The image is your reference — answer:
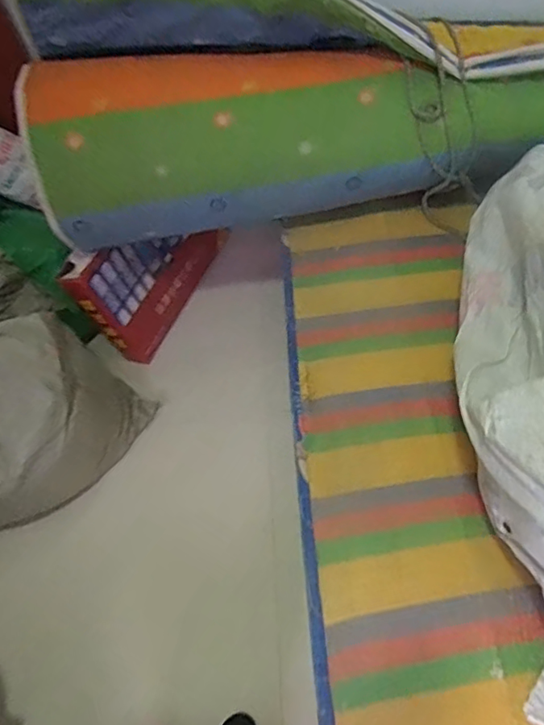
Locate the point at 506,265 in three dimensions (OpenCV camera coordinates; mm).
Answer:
(450, -185, 1008)

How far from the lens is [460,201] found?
1.325 metres

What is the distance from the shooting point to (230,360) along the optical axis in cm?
156.5

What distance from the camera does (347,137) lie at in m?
1.235

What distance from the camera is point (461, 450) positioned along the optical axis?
100.3cm

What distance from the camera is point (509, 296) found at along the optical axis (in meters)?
0.992

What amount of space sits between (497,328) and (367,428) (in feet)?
1.031

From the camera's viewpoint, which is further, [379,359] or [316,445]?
[379,359]

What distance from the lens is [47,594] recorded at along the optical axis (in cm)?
138.3

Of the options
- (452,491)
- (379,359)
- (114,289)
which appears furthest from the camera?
(114,289)

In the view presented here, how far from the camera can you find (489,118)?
3.948 ft

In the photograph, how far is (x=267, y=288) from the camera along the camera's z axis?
5.269 feet

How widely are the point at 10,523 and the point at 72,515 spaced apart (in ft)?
0.495

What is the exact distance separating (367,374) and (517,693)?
642mm

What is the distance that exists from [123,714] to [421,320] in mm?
1108

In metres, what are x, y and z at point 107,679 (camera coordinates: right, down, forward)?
(-0.373, 0.729, 1.256)

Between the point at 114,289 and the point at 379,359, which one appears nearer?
the point at 379,359

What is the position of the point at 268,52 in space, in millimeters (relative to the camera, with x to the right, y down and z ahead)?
(-3, -710, 1278)

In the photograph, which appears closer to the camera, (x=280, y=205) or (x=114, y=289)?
(x=280, y=205)

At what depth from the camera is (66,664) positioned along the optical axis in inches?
50.62

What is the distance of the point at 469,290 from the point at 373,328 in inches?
10.07

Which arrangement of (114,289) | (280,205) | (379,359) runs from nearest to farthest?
(379,359)
(280,205)
(114,289)

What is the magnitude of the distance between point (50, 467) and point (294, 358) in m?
0.621
